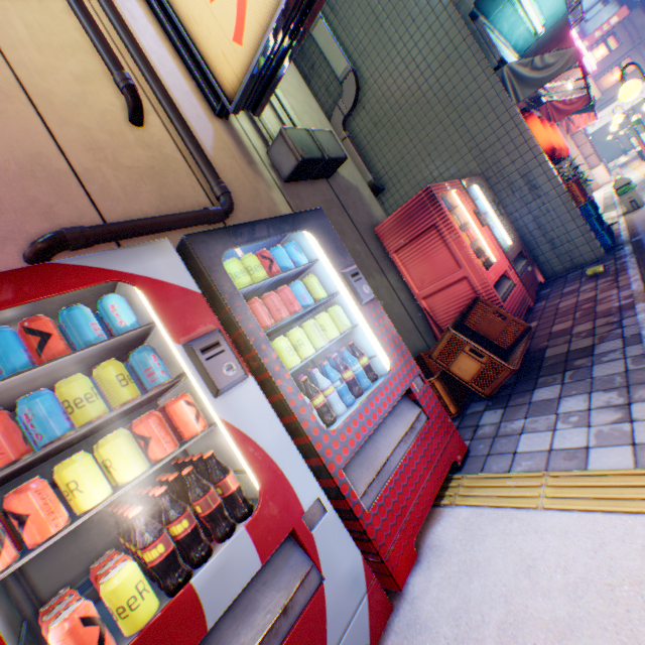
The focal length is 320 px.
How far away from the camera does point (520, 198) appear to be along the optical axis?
520cm

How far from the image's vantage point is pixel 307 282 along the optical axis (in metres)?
2.23

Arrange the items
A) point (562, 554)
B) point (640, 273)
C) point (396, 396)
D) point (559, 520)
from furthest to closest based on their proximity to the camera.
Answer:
1. point (640, 273)
2. point (396, 396)
3. point (559, 520)
4. point (562, 554)

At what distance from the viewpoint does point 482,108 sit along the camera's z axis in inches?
200

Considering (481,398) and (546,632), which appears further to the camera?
(481,398)

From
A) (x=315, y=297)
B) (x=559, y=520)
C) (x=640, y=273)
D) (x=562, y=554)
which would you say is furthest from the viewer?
(x=640, y=273)

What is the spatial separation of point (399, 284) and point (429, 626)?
3.55 m

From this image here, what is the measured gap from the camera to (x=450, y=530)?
5.89 ft

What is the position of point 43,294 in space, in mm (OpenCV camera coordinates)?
(-989, -98, 1145)

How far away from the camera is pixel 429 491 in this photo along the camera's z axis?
1.95 metres

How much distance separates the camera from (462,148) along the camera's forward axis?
17.9ft

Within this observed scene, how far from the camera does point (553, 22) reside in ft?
22.1

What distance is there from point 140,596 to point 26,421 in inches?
28.0

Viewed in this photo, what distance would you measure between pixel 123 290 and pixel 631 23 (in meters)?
53.5

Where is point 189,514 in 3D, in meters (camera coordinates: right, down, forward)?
(-0.52, 0.75, 1.26)

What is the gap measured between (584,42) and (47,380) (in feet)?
177

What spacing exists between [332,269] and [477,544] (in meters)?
1.75

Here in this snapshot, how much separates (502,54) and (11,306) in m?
7.03

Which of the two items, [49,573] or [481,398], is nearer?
[49,573]

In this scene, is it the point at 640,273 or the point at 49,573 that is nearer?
the point at 49,573

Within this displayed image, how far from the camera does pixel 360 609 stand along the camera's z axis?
4.66 ft

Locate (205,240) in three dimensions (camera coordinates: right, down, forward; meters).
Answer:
(-0.60, -0.42, 1.64)

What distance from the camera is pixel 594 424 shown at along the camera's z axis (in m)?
1.95
